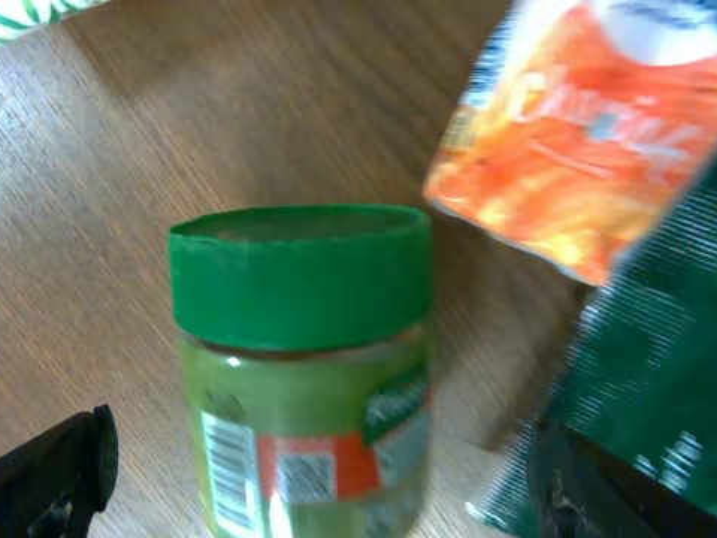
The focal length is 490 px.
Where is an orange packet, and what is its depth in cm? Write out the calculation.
Pixel: (620, 84)
Opposite edges: (490, 40), (715, 155)
Size in pixels = sqrt((715 - 490)^2 + (155 - 40)^2) = 253 px
Physical size ≈ 5.7 cm
Depth = focal length * physical size / size in pixels = 490 * 5.7 / 253 = 11.0 cm
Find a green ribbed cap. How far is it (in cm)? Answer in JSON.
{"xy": [302, 277], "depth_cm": 9.7}
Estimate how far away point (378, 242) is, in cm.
9.9
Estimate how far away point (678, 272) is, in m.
0.129
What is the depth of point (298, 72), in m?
0.149
